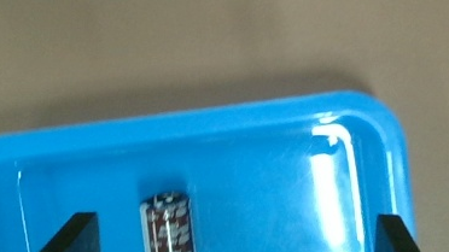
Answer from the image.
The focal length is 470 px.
- Figure out the three-component gripper-frame offset to the glossy blue tray at (359, 132).
- 7 centimetres to the right; 1 centimetre up; 13 centimetres forward
- In the left-right direction, how far is the dark capacitor at (169, 238) from the fingers?
- 5 centimetres to the left
- how far forward along the gripper's axis is the dark capacitor at (169, 238) relative to the finger tips
- 10 centimetres
